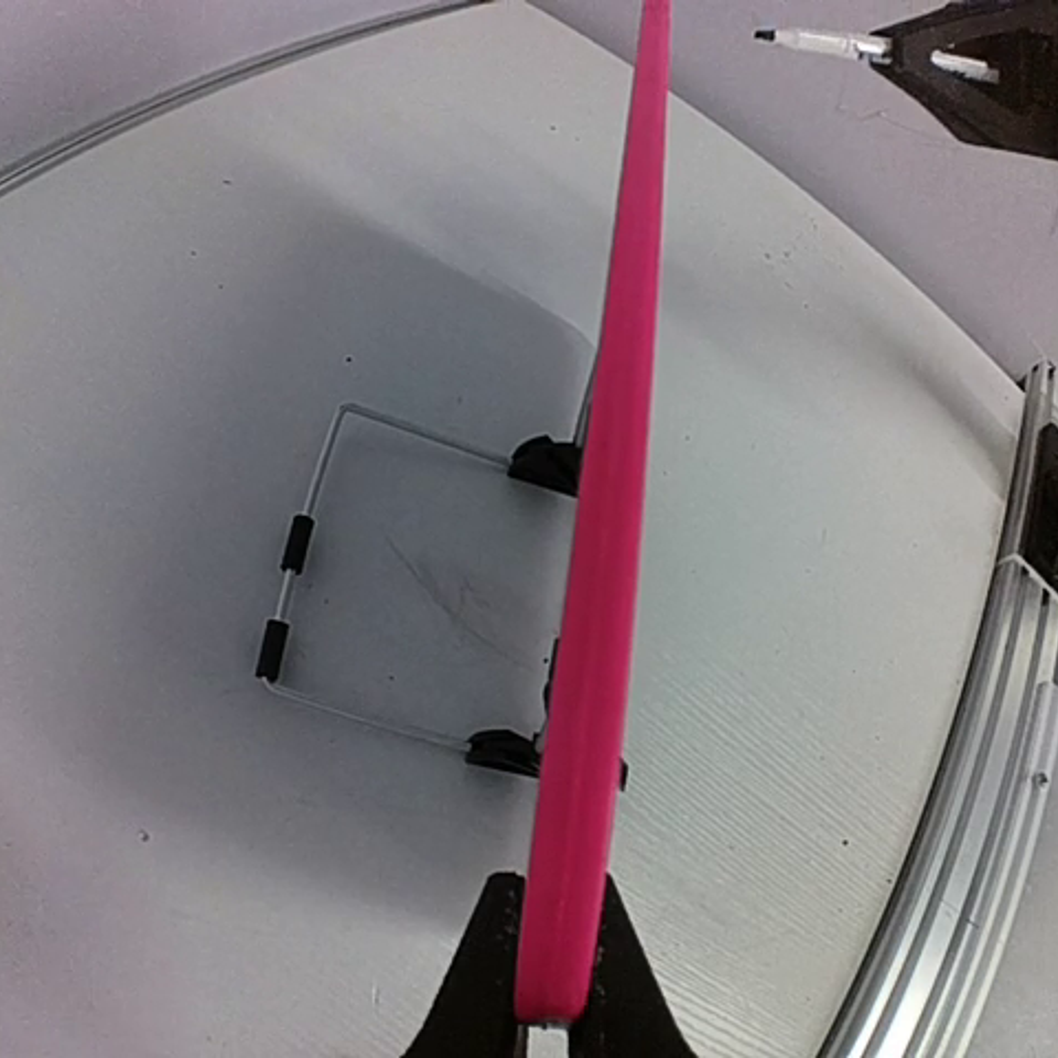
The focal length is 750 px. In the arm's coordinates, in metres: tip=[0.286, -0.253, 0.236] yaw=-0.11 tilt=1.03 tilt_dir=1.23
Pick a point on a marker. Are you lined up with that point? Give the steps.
Marker: pixel (843, 45)
Where the gripper would land if lowered straight down: (371, 906)
Error right in the image ≈ 0.091 m
Error up in the image ≈ 0.244 m
Image right, in the arm's axes = (cos(yaw), sin(yaw)) = (cos(-0.11), sin(-0.11)) = (0.994, -0.110)
Image up, in the arm's axes = (-sin(yaw), cos(yaw)) = (0.110, 0.994)
Move = error right · image right + error up · image up = 0.091 · (0.994, -0.110) + 0.244 · (0.110, 0.994) = (0.117, 0.233) m
Goal = tip + move = (0.286, -0.253) + (0.117, 0.233) = (0.403, -0.020) m
Length of the move = √(0.117² + 0.233²) = 0.261 m
Lined up (within 0.02 m)? 0.261 ≥ 0.02, so no
